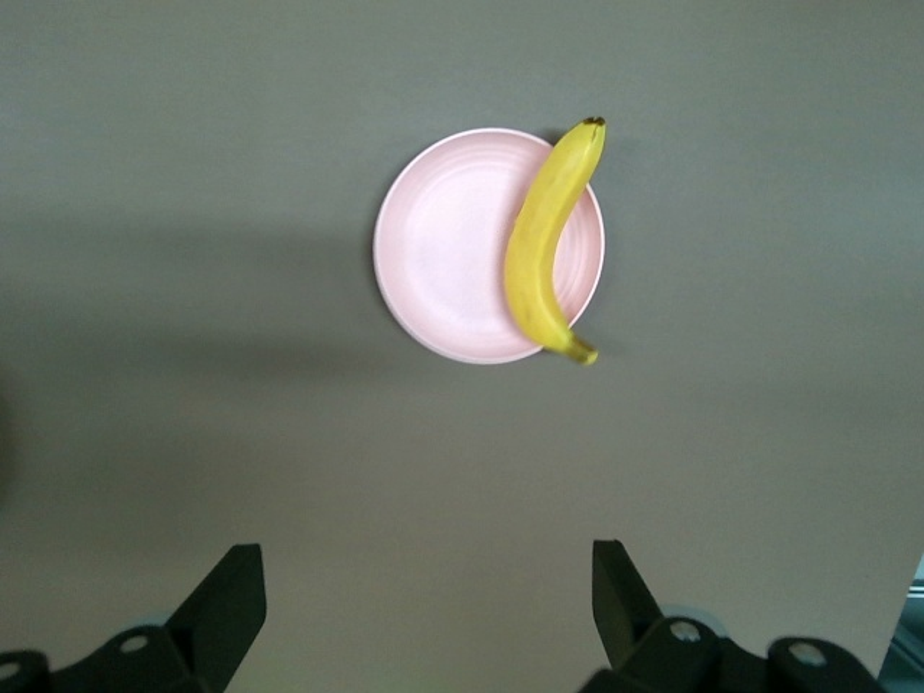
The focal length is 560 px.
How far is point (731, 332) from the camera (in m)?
0.54
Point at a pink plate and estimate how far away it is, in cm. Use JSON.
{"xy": [451, 208], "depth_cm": 47.4}
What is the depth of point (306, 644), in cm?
57.3
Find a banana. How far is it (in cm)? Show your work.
Position in the image: (556, 188)
Edges: (549, 350), (557, 143)
Span in the image = √((557 - 549)² + (350 - 143)²) = 207 px
Physical span ≈ 16.9 cm
Distance from the camera = focal length × physical span / span in the image = 560 × 16.9 / 207 = 45.7 cm
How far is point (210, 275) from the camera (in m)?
0.47
